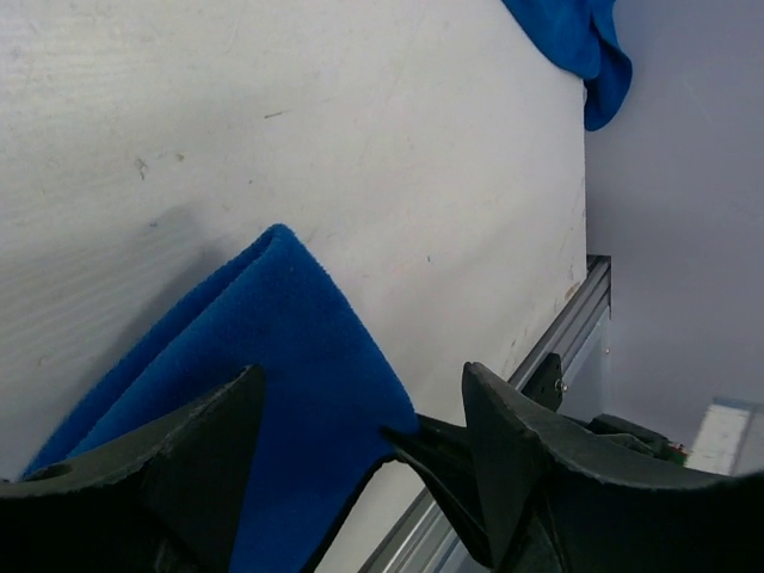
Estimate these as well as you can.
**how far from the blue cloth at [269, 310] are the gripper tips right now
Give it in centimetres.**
About 4.2 centimeters.

